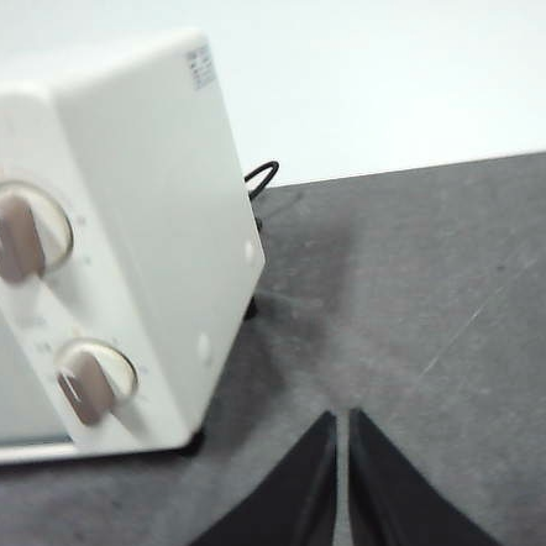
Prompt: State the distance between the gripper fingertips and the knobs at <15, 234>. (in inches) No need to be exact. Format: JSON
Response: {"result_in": 6}

